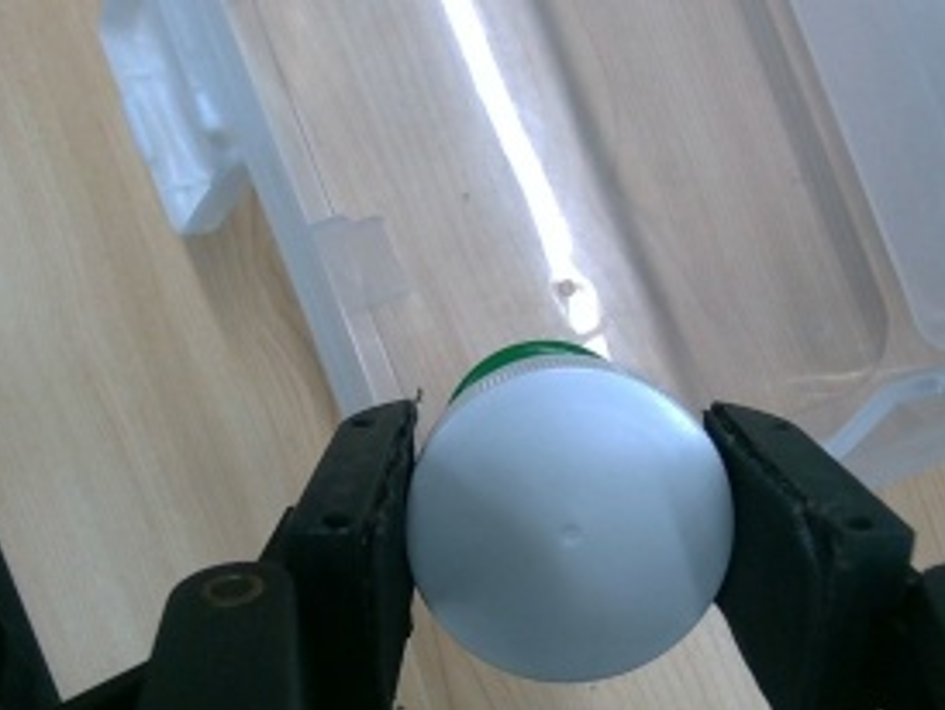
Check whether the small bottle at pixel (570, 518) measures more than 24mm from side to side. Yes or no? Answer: yes
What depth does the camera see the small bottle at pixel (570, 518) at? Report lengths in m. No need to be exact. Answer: approx. 0.09m
